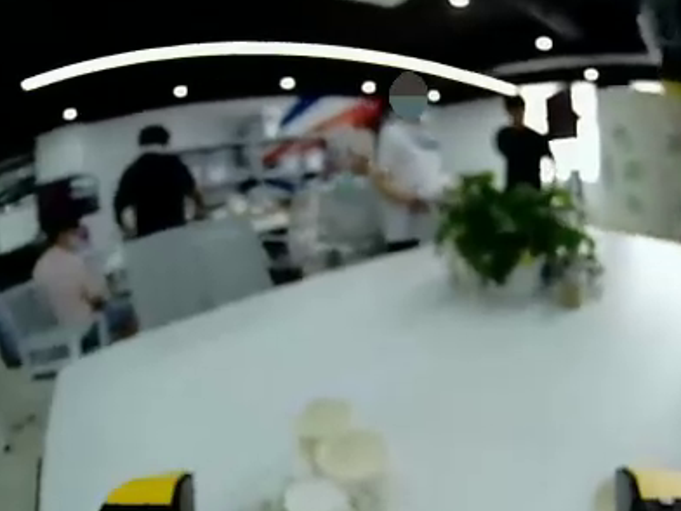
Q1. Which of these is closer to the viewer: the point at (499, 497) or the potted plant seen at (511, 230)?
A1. the point at (499, 497)

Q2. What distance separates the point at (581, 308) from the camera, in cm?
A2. The depth is 72.6 cm.

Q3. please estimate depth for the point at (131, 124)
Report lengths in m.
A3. The point at (131, 124) sits about 4.108 m away.

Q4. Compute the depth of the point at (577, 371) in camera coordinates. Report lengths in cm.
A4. Estimated at 49.5 cm.

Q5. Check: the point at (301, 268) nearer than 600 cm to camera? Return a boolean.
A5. true

